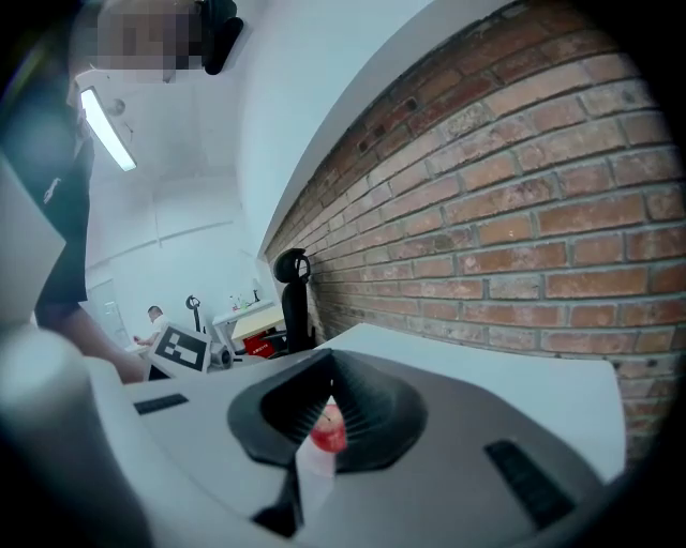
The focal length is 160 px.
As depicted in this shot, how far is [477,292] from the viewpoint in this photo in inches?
11.64

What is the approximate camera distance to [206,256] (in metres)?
1.863

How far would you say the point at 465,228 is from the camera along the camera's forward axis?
0.286 m

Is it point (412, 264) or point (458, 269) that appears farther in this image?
point (412, 264)

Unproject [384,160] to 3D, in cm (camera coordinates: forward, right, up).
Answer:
(38.8, 12.1, 31.5)

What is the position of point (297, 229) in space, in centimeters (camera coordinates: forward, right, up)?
(100.9, -27.9, 28.2)

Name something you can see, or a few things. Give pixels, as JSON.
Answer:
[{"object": "apple", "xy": [327, 434]}]

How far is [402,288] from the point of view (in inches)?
18.69

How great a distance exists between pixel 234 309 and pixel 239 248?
2.974 ft

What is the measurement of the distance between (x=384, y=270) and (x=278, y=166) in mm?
668

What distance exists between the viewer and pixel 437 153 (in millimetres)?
276

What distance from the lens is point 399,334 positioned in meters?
0.512

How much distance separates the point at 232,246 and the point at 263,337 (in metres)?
1.653

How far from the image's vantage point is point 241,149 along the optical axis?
1368 mm

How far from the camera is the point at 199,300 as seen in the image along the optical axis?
69.01 inches

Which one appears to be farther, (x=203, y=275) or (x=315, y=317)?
(x=203, y=275)

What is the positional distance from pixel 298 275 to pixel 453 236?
680 millimetres

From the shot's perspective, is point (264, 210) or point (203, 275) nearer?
point (264, 210)
